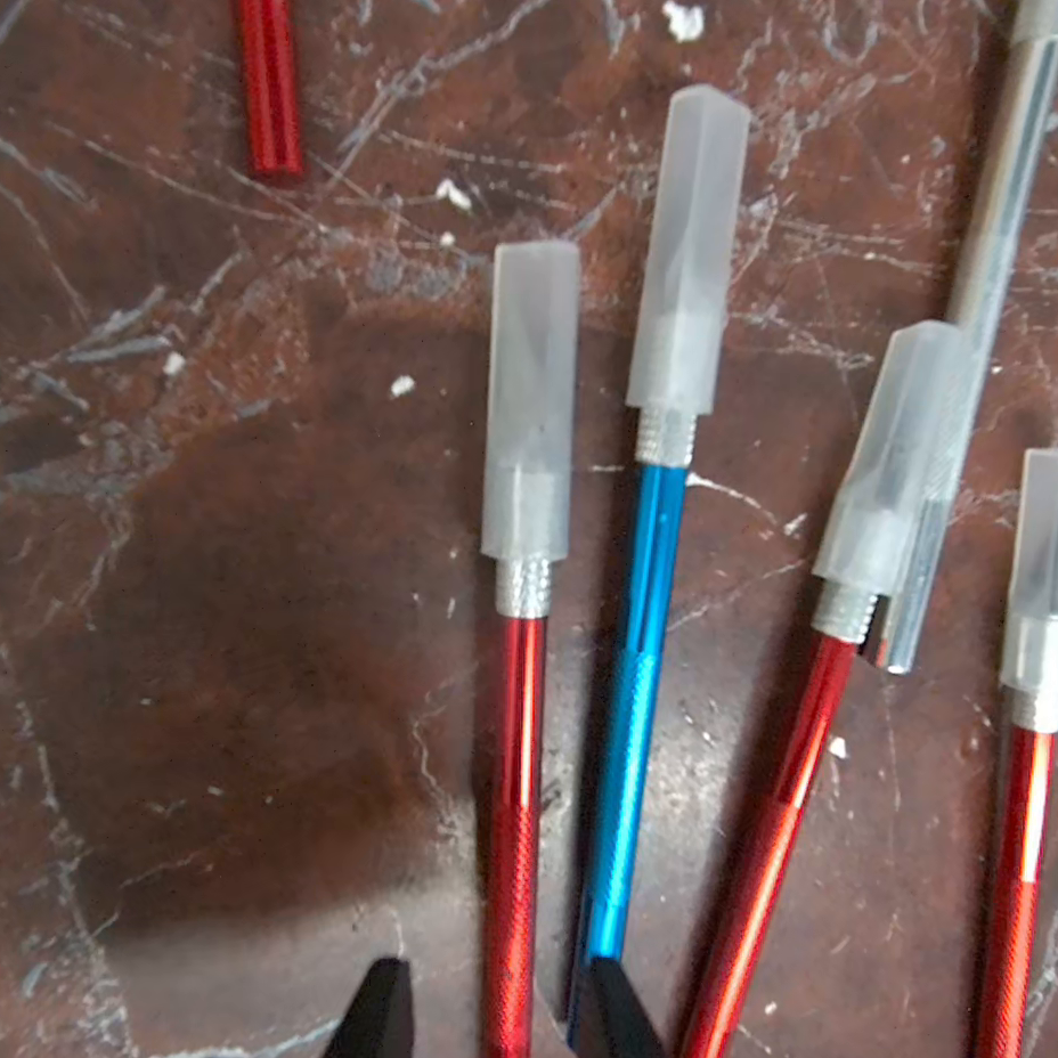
please estimate depth for the translucent protective cap at (539,268)
No need to be exact.
=> About 10 centimetres
